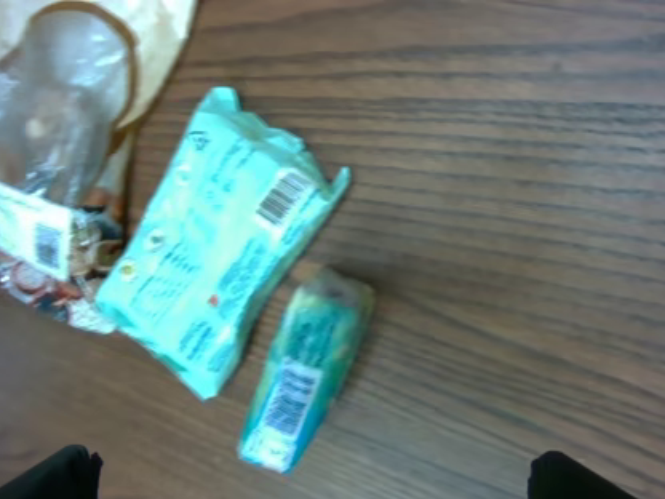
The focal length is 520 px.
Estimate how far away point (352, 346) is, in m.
0.208
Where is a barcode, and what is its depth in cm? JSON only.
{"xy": [294, 184], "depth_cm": 21.9}
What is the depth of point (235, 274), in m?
0.231
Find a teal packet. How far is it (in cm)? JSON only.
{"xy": [242, 205], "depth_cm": 22.4}
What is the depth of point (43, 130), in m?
0.247
